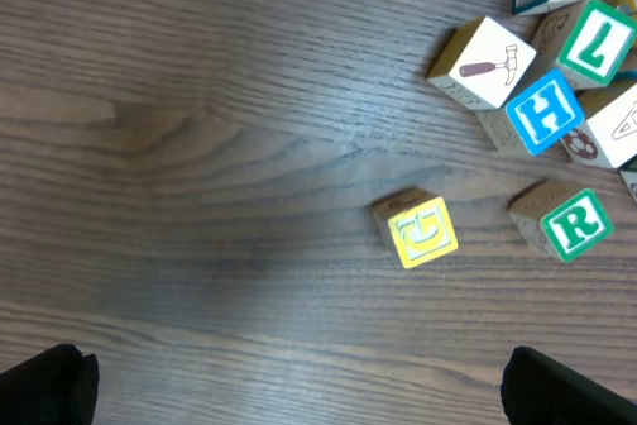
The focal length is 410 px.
Sliding the beige block seen at 480,66 straight sideways in the image until it meets the green block seen at 576,224, which direction would it travel: right or left?
Options: left | right
right
If the photo were rotated 90 degrees clockwise, would the beige block seen at 480,66 appear above or below the green block seen at 576,224?
Options: below | above
above
